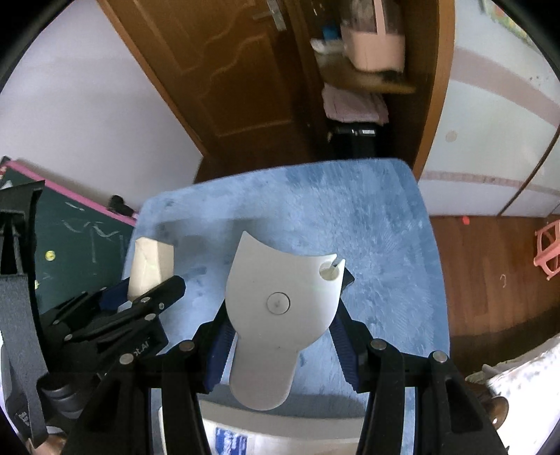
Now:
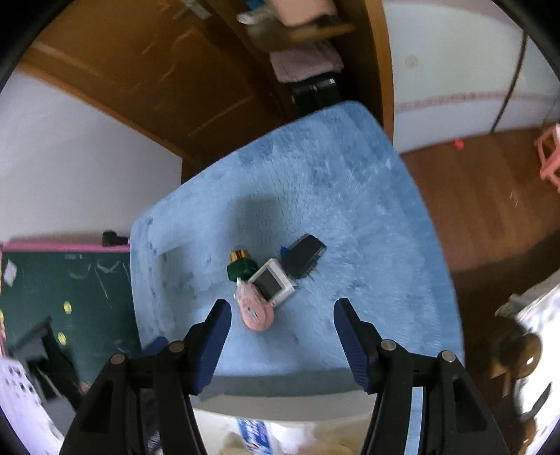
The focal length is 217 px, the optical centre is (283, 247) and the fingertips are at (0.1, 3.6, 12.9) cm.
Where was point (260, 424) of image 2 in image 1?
[241, 438]
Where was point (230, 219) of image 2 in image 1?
[262, 229]
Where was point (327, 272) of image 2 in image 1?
[349, 304]
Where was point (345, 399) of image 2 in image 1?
[335, 425]
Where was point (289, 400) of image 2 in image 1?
[280, 419]
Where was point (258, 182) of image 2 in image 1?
[299, 203]
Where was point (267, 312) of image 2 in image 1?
[288, 326]
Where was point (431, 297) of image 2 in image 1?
[431, 345]
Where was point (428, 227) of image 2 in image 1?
[441, 286]
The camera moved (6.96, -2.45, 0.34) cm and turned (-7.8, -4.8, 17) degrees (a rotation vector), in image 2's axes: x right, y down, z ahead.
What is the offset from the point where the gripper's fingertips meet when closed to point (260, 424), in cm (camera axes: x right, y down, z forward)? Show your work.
In image 1: (241, 438)
Lens distortion: too large to triangulate
Estimated depth ≈ 24.7 cm
Right of the camera ≈ -3.5 cm
Down from the camera ≈ 27.2 cm
From the fingertips = (right, down, depth) - fingertips = (-3.5, 27.2, 24.7) - (0.1, 3.6, 12.9) = (-3.6, 23.6, 11.8) cm
Is that point where the fingertips would close? no
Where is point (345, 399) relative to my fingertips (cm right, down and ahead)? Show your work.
In image 1: (335, 425)
Lens distortion: too large to triangulate
Estimated depth ≈ 21.5 cm
Right of the camera ≈ 7.8 cm
Down from the camera ≈ 19.2 cm
From the fingertips = (right, down, depth) - fingertips = (7.8, 19.2, 21.5) - (0.1, 3.6, 12.9) = (7.7, 15.6, 8.6) cm
Is that point where the fingertips would close? no
